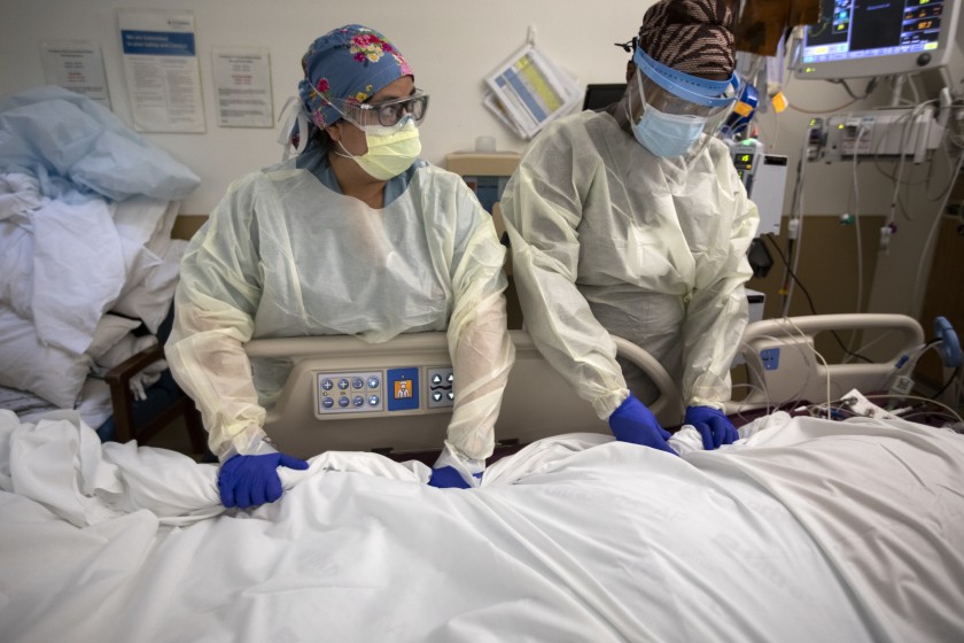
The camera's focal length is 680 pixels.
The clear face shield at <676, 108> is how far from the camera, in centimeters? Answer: approx. 143.5 cm
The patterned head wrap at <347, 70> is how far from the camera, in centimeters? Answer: approx. 132.2 cm
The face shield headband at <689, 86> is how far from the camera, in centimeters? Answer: approx. 140.0 cm
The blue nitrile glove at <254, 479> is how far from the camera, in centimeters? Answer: approx. 116.7 cm
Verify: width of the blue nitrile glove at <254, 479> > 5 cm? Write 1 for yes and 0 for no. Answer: 1
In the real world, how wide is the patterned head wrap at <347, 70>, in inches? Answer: approx. 8.1 in
